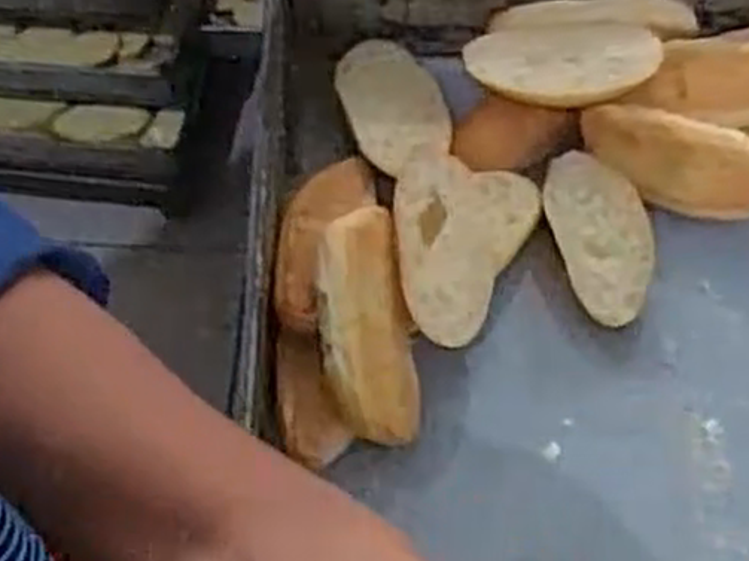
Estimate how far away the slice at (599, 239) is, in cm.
50.9
